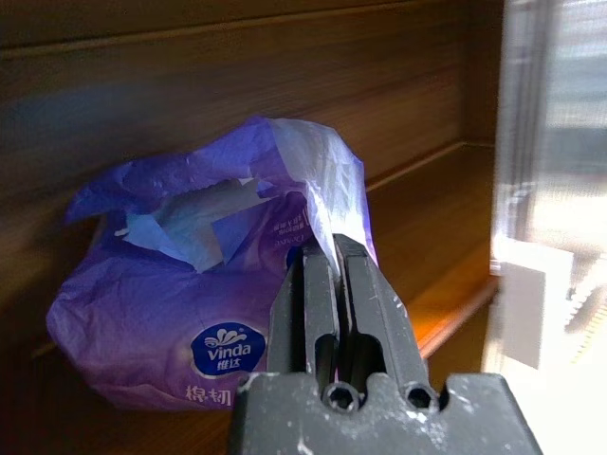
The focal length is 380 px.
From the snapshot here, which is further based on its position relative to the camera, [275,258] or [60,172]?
[60,172]

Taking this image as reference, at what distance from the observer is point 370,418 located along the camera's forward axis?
5.7 cm

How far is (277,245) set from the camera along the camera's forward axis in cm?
12.4

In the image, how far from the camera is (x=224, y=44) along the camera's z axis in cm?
25.7

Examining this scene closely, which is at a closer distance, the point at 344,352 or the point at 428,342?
the point at 344,352

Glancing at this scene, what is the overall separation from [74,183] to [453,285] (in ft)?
0.744

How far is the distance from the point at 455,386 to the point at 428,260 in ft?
0.621

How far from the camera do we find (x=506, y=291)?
19.8 centimetres

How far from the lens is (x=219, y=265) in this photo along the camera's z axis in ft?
0.449

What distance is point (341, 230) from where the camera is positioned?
117mm

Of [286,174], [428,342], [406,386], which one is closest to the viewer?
[406,386]

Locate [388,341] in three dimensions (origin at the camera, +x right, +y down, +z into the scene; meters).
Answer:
(0.016, 0.021, 0.071)

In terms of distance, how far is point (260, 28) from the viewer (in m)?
0.271

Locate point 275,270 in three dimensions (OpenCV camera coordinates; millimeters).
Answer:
(-10, 14, 127)

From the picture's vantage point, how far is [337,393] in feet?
0.205

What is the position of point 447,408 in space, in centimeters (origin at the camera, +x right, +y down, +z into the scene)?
(2.3, 2.8, 5.9)

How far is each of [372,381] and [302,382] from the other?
0.038 ft

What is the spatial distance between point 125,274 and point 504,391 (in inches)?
5.13

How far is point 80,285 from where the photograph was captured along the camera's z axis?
141 mm

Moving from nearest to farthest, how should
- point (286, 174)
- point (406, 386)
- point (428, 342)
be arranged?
point (406, 386) → point (286, 174) → point (428, 342)

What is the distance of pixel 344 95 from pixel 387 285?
29.2 cm

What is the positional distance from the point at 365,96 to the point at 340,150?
0.256 meters

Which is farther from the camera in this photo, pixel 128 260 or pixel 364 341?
pixel 128 260
